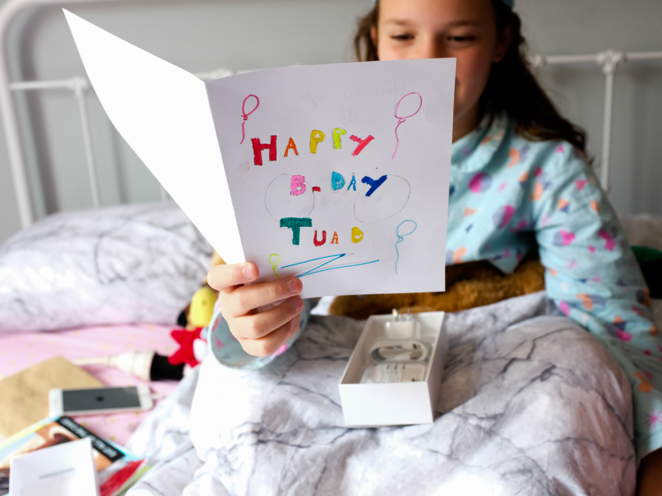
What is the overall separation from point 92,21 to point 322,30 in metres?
0.66

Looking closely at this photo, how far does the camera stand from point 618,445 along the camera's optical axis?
599 millimetres

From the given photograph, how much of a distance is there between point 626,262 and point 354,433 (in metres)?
0.50

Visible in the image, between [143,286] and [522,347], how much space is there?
87cm

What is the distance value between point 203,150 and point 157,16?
130 cm

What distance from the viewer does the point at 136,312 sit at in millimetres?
1263

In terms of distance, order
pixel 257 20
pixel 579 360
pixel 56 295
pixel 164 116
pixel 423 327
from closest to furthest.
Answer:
pixel 164 116 < pixel 579 360 < pixel 423 327 < pixel 56 295 < pixel 257 20

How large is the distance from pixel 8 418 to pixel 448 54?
0.88 metres

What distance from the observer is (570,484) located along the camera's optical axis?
0.52 meters

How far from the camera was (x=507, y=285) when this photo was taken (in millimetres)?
913

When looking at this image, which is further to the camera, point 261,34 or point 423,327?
point 261,34

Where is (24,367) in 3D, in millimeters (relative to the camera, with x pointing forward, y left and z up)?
(1099, 589, -229)

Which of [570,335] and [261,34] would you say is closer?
[570,335]

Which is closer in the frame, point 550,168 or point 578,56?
point 550,168

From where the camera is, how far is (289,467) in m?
0.59

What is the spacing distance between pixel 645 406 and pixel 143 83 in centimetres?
66

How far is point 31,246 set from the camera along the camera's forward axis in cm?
132

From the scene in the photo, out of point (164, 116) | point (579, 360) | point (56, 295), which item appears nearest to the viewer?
point (164, 116)

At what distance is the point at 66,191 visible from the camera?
1.79 m

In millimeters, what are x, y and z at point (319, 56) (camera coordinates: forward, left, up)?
(1596, 31, 541)

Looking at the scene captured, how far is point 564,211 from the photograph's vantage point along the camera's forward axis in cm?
86

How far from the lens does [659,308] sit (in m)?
1.01

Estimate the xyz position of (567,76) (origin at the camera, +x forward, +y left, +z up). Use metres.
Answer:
(1.51, -0.63, 0.46)
